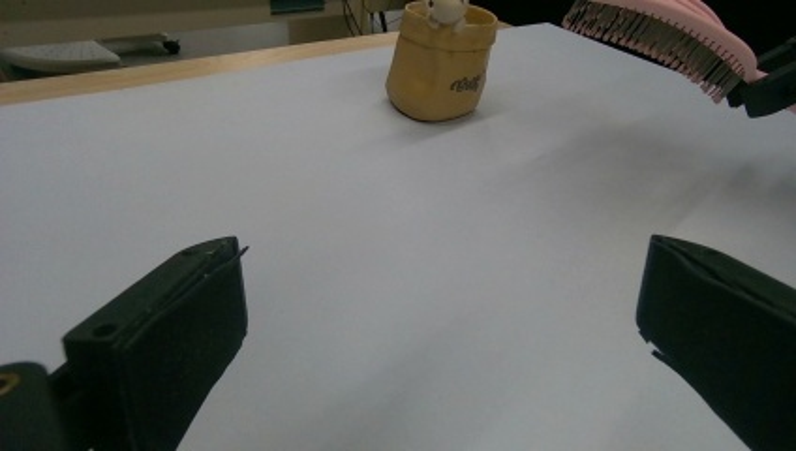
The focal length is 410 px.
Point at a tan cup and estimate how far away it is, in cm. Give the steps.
Position in the image: (440, 57)
Opposite edges: (396, 51), (485, 72)
Size in the image = √((485 − 396)² + (72 − 51)²) = 91 px
Actual size ≈ 7.4 cm
Distance = focal length × actual size ÷ size in the image = 410 × 7.4 ÷ 91 = 33.3 cm
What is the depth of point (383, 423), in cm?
15.4
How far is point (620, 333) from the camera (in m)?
0.200
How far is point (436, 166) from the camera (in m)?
0.294
